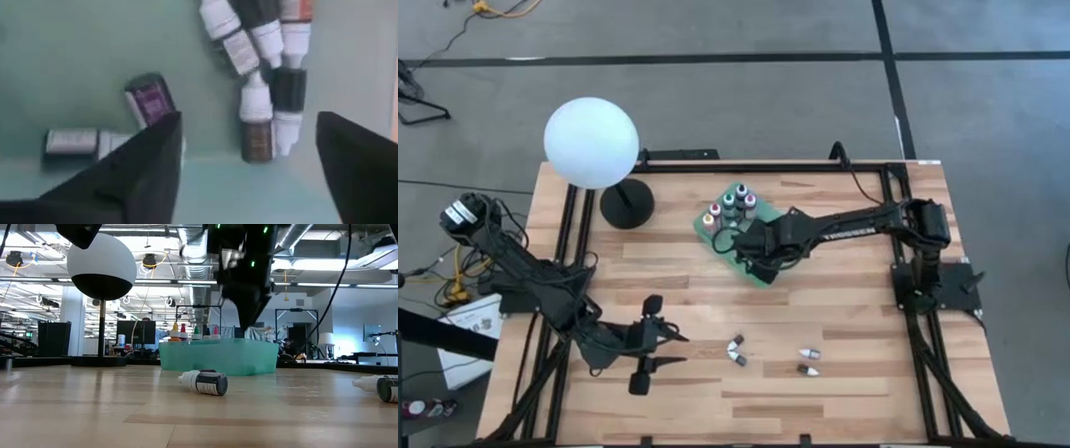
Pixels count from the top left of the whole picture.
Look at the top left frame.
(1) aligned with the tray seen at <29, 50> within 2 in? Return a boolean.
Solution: false
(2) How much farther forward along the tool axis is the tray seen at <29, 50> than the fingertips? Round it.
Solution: approximately 0.06 m
